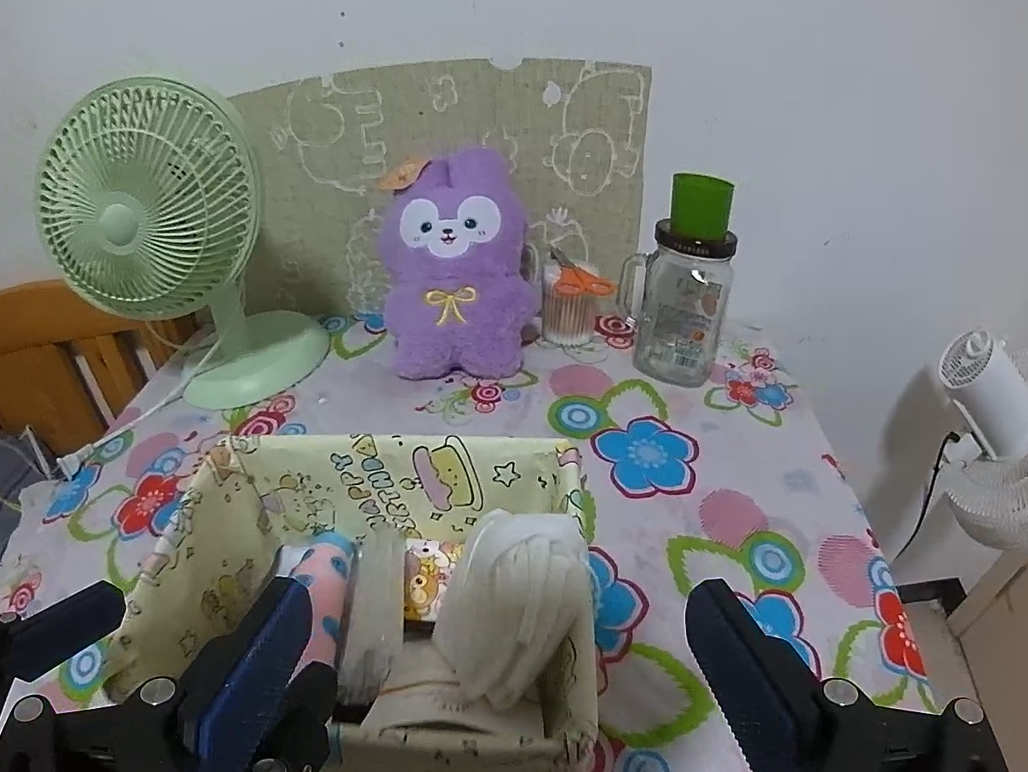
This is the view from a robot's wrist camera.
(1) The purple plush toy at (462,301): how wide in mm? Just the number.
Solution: 119
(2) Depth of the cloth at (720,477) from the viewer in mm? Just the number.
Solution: 362
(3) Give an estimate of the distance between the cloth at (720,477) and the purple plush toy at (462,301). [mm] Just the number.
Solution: 257
